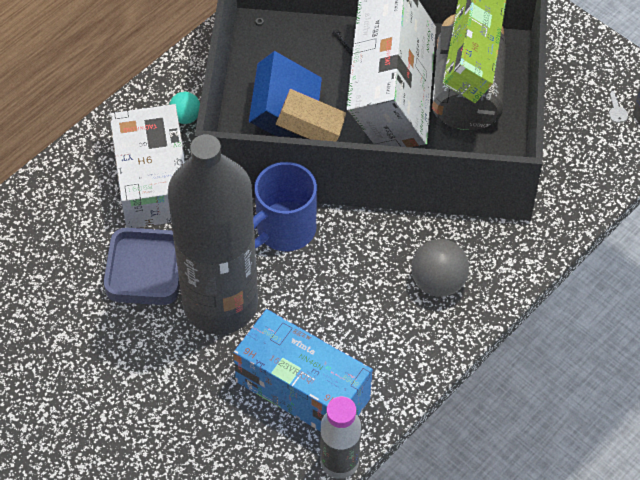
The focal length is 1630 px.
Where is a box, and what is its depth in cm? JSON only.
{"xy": [276, 90], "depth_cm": 197.8}
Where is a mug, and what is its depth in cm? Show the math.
Pixel: (285, 195)
Opposite edges: (285, 162), (285, 250)
Size in pixels = 250 - 162 = 88 px
True size ≈ 10.5 cm
Distance from the camera = focal length * true size / size in pixels = 1630 * 10.5 / 88 = 194.5 cm
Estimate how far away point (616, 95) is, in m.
2.06
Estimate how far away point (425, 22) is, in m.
2.05
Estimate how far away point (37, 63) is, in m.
2.10
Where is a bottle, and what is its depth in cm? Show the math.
Pixel: (340, 438)
Opposite edges: (321, 437), (360, 438)
Size in pixels = sqrt((360 - 321)^2 + (438 - 437)^2) = 39 px
True size ≈ 4.1 cm
Distance from the camera = focal length * true size / size in pixels = 1630 * 4.1 / 39 = 171.4 cm
